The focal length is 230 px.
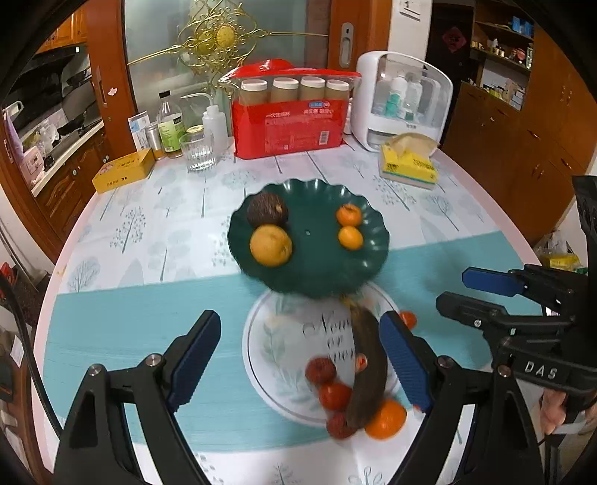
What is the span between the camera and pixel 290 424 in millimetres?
191

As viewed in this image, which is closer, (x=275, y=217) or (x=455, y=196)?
(x=275, y=217)

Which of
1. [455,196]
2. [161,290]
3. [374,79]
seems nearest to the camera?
[161,290]

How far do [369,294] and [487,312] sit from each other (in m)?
0.198

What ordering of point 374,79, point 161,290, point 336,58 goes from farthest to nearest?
point 336,58 → point 374,79 → point 161,290

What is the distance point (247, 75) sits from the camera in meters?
0.354

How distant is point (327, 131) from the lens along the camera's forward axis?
1.684 ft

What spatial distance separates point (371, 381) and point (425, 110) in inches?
25.86

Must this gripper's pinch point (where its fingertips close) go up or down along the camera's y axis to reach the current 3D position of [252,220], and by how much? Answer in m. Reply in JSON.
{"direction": "up", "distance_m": 0.080}

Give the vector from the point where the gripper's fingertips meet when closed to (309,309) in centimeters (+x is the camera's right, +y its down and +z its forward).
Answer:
(1.6, 3.6, 14.9)

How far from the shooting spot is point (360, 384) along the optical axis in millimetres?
187

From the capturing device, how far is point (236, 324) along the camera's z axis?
263 millimetres

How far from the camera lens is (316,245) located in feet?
1.109

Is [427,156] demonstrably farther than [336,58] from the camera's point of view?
No

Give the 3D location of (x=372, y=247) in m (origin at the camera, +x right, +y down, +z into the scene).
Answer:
(0.113, -0.007, 0.329)

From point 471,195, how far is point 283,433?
2.183 ft

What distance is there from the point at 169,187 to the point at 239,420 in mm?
471

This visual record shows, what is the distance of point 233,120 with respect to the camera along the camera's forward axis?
42.9 centimetres

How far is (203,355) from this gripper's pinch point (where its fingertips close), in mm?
60

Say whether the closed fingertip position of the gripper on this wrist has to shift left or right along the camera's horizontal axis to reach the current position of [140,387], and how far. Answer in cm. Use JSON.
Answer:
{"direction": "left", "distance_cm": 5.2}

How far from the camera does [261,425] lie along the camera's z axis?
0.188 metres

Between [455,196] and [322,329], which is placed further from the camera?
[455,196]

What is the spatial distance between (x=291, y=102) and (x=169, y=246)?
37.7 cm

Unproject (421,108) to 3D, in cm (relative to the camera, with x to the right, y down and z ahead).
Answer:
(35.0, -40.4, 47.9)

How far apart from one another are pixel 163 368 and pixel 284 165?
492 mm

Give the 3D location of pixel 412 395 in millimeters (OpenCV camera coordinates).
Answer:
(45, 55, 68)

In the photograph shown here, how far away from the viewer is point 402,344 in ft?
0.279
